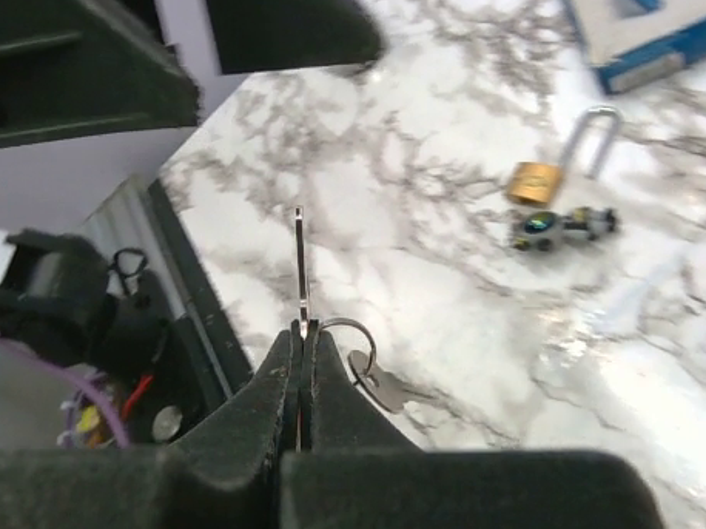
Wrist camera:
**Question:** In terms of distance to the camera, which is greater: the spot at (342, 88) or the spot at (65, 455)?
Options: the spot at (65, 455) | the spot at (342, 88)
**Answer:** the spot at (342, 88)

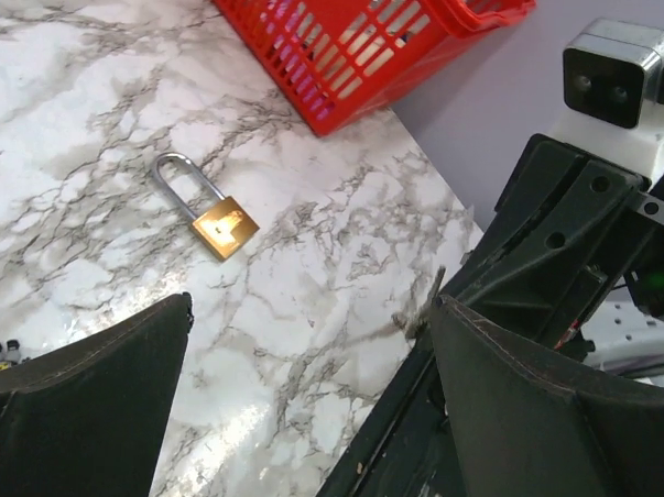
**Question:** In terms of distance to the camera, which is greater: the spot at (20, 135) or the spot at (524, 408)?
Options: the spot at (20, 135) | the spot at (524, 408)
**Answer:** the spot at (20, 135)

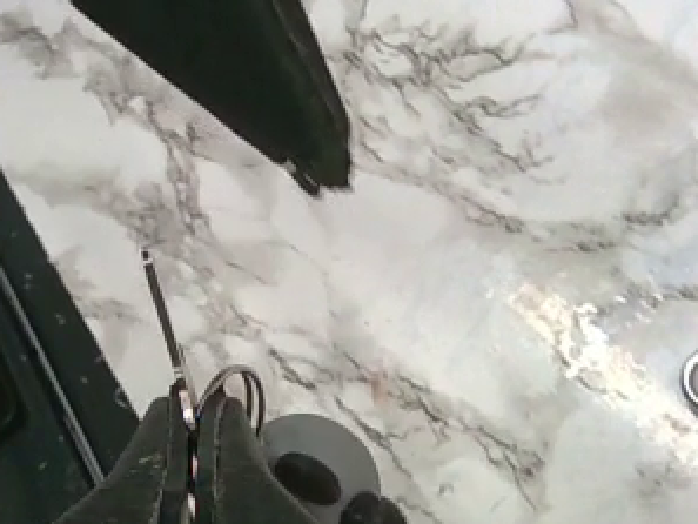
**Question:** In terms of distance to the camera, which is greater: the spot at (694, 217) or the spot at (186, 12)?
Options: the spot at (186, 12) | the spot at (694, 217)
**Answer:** the spot at (694, 217)

